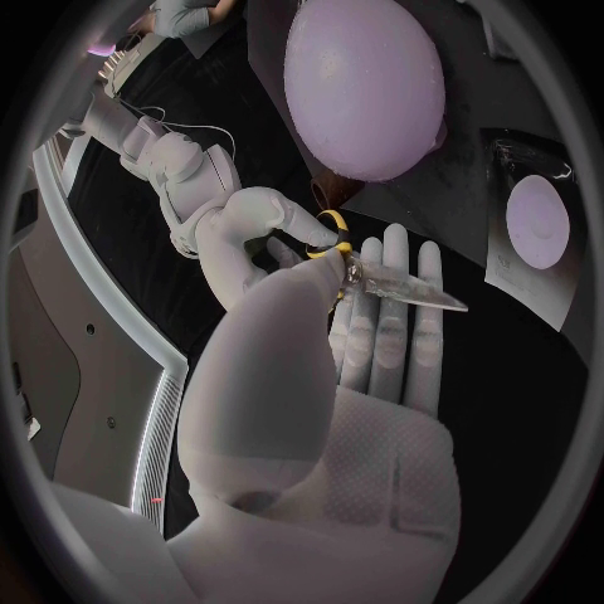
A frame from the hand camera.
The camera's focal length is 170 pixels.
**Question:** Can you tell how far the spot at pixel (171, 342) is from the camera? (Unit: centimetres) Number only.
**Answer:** 129

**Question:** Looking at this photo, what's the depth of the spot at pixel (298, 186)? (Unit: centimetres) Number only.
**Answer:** 112

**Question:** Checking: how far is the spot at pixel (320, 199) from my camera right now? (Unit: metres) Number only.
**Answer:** 0.37

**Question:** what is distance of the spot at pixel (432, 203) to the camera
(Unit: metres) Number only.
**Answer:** 0.17

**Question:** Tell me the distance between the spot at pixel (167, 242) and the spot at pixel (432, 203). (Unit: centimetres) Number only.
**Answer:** 143

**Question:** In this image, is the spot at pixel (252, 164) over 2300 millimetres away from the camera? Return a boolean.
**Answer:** False

